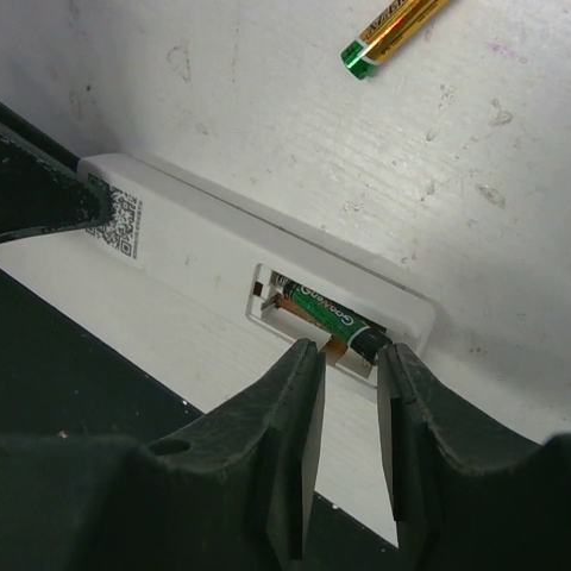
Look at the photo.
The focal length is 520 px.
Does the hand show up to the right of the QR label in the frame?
yes

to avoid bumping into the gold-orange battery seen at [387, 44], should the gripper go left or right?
left

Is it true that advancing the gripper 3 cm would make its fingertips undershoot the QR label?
yes

